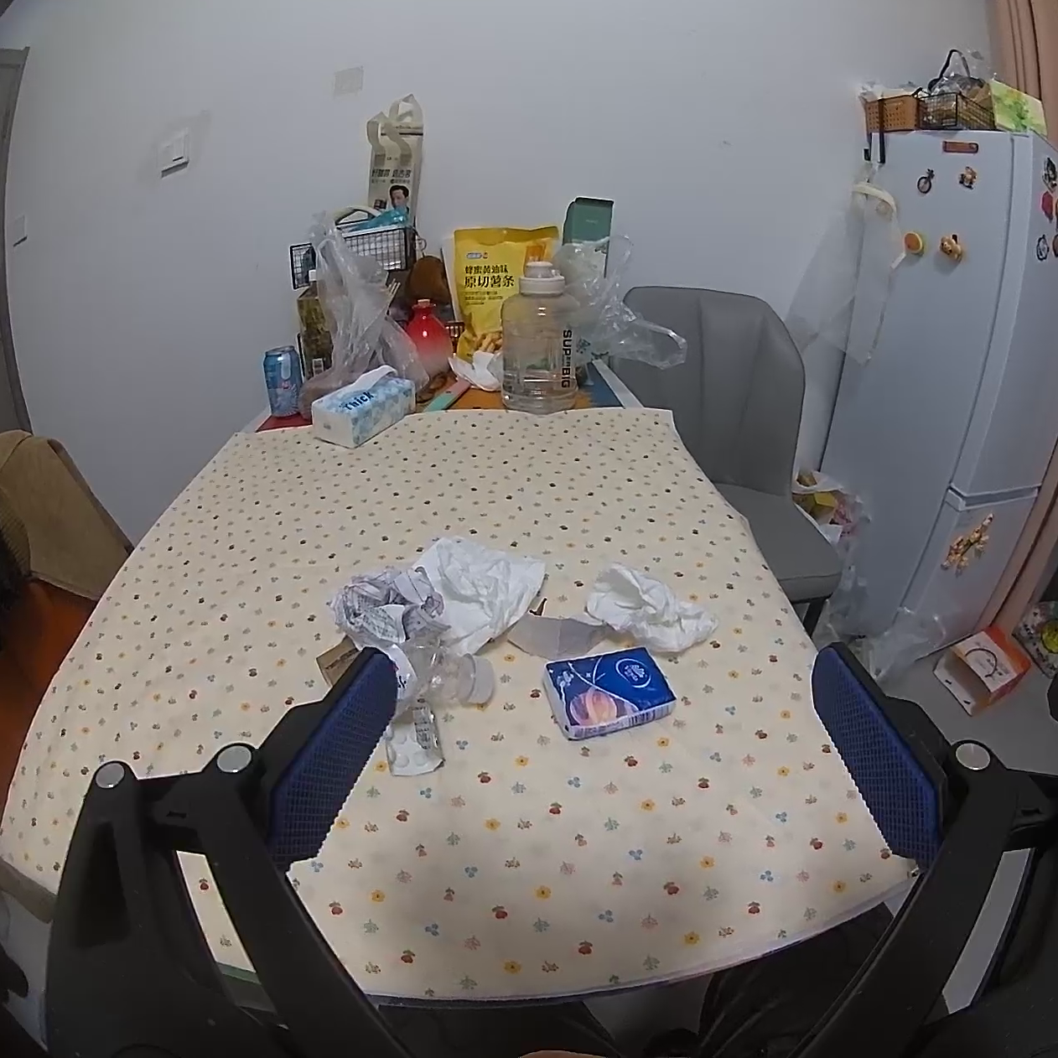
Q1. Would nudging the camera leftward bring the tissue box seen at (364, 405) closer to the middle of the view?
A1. Yes

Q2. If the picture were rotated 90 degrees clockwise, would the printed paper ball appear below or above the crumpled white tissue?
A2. Above

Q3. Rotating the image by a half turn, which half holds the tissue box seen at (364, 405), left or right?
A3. Right

